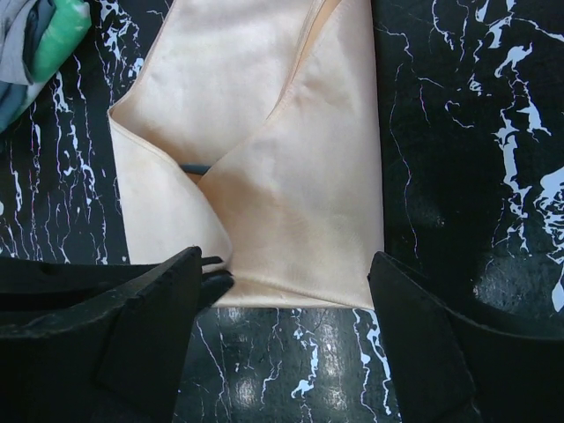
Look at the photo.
From the jaws, how far left or right is the cloth near (256, 90)?
1) right: 0.9 in 2) left: 0.9 in
Answer:
2
How far off is the cloth near (256, 90) from whoever took this picture?
1) 5.6 in 2) 11.1 in
Answer:
2
